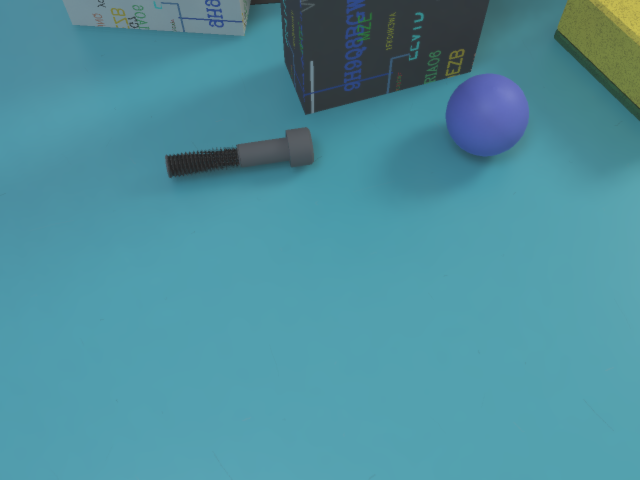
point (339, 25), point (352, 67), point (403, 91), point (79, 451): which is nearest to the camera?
point (79, 451)

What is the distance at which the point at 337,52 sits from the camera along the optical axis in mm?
349

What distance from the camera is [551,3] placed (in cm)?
42.1

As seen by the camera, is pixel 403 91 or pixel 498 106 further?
pixel 403 91

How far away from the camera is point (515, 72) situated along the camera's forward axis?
0.397m

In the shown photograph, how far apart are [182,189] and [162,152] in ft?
0.083

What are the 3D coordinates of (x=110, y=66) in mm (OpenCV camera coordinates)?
(-114, -95, 401)

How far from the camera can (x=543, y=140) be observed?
0.376 meters

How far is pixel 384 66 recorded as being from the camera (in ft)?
1.212

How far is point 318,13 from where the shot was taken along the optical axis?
0.324 meters

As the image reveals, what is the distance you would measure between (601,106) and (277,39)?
178 millimetres

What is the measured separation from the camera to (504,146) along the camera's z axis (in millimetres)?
350

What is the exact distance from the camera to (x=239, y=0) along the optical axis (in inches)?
15.19

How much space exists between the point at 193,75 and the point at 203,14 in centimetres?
3.3

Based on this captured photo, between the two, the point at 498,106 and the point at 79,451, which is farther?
the point at 498,106

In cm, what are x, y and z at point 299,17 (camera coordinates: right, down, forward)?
(-0.9, -9.9, 32.7)

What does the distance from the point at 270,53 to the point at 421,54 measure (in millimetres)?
86
